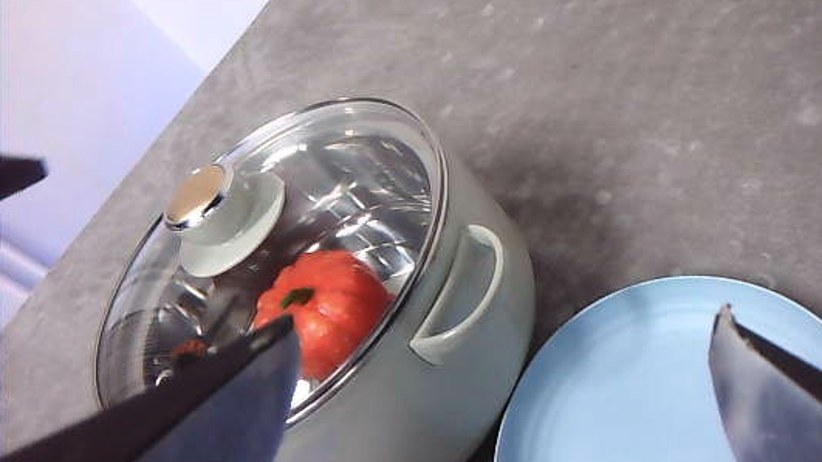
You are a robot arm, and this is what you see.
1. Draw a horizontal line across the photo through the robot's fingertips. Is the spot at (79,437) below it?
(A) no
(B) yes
(B)
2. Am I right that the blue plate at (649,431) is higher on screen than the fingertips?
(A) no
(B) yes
(A)
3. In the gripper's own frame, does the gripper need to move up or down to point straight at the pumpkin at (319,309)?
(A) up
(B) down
(B)
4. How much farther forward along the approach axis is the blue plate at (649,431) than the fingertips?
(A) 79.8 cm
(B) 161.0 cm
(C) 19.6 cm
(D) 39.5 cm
(C)
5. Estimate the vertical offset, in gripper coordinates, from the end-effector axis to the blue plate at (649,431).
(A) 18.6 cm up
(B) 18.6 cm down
(B)
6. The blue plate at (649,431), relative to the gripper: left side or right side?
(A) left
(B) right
(B)
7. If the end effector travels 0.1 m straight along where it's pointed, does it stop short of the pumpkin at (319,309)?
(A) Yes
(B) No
(A)
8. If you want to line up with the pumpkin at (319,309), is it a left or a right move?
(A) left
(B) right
(A)
